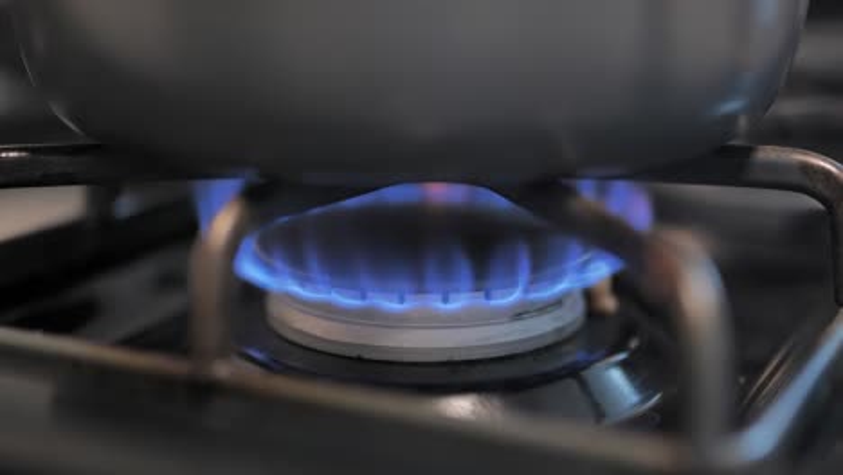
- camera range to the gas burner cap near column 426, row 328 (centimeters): 36
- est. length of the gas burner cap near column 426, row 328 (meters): 0.07
